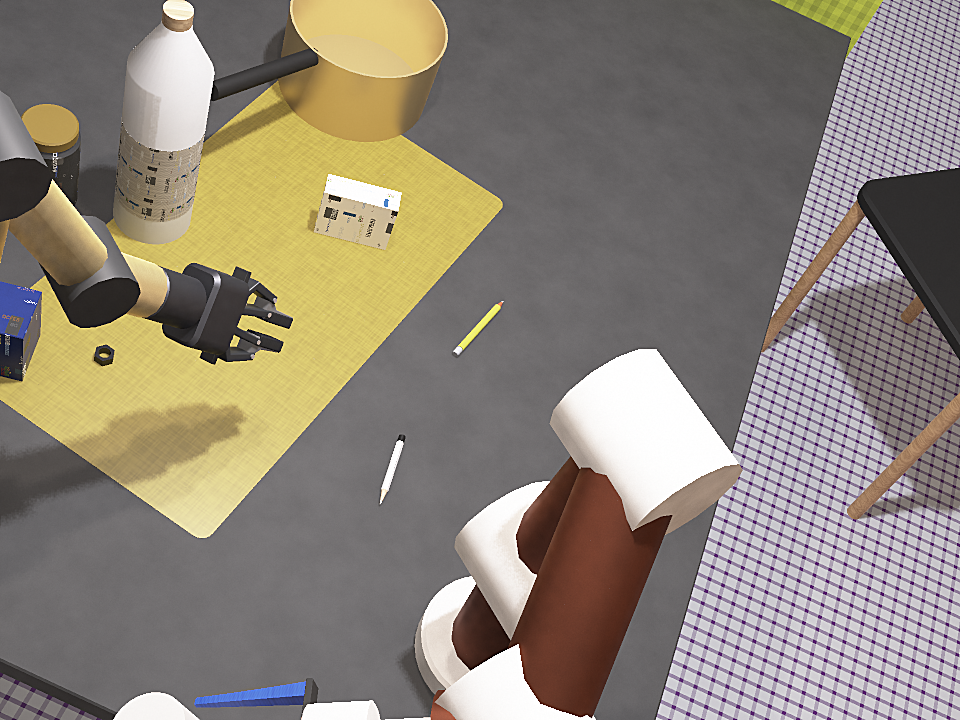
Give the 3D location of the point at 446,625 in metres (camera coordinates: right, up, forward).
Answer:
(-0.033, -0.261, 1.376)

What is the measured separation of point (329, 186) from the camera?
1.61 metres

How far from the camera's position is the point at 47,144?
147.8 cm

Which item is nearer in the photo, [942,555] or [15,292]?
[15,292]

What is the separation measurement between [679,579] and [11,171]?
0.87 meters

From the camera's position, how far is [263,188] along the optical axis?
1.68 meters

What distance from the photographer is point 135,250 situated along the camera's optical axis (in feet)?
5.18

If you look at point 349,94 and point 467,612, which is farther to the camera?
point 349,94

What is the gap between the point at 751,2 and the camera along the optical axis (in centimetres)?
217.3

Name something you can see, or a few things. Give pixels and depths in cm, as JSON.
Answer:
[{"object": "nut", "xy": [104, 350], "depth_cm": 148.7}, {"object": "pencil", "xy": [392, 466], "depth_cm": 149.8}]

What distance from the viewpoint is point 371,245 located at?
167.4 cm

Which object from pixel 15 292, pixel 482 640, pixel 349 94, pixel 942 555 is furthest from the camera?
pixel 942 555

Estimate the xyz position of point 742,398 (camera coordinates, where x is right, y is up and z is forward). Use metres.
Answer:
(0.319, -0.047, 1.698)

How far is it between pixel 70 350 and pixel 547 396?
53.3cm

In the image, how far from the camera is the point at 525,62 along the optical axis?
1.95 m

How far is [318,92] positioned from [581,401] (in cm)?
76.5

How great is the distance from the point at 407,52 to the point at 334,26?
102 millimetres

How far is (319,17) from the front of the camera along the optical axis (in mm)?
1830
